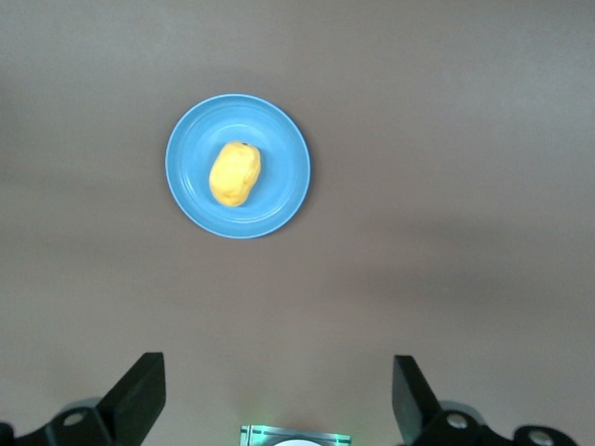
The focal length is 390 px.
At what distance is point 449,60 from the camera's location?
0.508 m

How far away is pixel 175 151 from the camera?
0.541m

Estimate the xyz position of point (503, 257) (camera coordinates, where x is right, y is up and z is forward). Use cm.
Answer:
(31.2, -5.2, 57.6)

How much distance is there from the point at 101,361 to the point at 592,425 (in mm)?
836

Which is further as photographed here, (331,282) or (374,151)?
(331,282)

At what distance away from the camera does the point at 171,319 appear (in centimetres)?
62.5

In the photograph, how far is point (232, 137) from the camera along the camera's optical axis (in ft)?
1.782

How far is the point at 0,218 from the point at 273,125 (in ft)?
1.439

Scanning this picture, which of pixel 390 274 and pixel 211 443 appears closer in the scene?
pixel 390 274

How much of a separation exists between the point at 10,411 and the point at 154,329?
1.030ft

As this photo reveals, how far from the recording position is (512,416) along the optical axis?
64.7 centimetres

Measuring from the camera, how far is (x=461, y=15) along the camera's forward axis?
493mm

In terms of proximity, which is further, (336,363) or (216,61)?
(336,363)

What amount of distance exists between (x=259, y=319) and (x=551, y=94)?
0.532 m

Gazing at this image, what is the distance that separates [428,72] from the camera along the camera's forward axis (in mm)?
513

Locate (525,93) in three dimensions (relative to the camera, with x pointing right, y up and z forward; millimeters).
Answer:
(311, 176, 515)

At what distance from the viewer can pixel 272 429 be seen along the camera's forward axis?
2.219 feet

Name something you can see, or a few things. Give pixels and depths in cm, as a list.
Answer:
- plate [285, 204]: 55.4 cm
- potato [234, 173]: 50.8 cm
